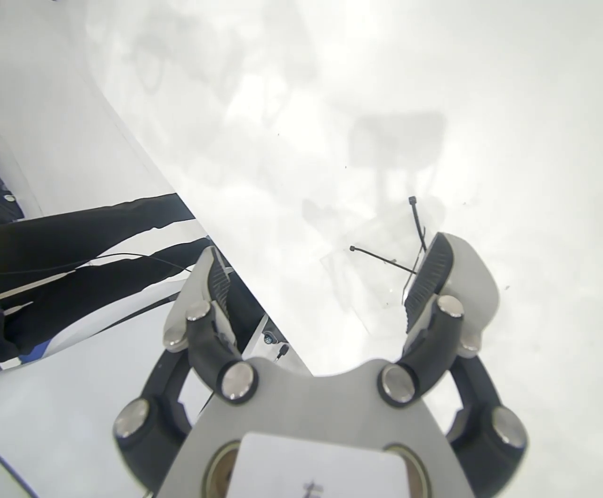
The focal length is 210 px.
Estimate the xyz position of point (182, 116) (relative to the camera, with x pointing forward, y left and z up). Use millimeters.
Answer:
(255, 166, 142)

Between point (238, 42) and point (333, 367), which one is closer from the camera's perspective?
point (238, 42)

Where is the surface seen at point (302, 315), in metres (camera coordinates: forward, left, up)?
(0.280, 0.023, -0.110)

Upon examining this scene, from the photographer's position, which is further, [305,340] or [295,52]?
[305,340]

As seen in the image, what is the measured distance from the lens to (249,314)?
0.639 meters

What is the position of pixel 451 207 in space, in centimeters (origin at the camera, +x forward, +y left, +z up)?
(16.7, -10.5, 2.1)

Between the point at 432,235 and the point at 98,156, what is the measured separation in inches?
92.29

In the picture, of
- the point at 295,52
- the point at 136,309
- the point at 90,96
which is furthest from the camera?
the point at 90,96

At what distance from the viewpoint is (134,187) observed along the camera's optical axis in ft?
5.013

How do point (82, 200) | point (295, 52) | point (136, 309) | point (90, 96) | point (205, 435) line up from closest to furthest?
point (205, 435)
point (295, 52)
point (136, 309)
point (90, 96)
point (82, 200)

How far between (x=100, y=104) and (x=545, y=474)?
2340mm

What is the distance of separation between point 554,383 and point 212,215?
0.396 metres

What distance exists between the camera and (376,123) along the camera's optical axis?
0.559ft

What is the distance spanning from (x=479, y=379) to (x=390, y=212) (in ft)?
0.452

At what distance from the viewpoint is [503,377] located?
0.192 meters

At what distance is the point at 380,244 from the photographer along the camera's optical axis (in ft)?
0.663

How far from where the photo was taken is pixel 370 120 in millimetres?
172

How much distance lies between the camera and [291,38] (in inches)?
6.96

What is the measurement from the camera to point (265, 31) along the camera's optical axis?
0.602 feet

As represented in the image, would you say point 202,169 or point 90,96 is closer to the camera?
point 202,169

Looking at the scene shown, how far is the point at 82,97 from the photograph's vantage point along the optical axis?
1454 millimetres

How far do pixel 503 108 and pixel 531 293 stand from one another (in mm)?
137

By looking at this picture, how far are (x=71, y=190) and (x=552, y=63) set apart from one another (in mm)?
3060
